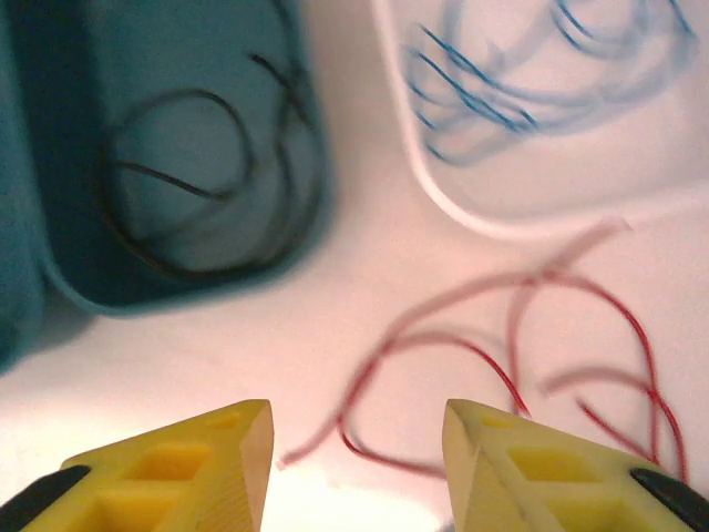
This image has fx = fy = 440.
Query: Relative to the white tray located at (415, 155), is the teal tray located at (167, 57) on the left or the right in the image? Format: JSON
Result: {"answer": "left"}
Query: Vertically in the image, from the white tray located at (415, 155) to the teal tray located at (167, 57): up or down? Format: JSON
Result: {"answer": "up"}
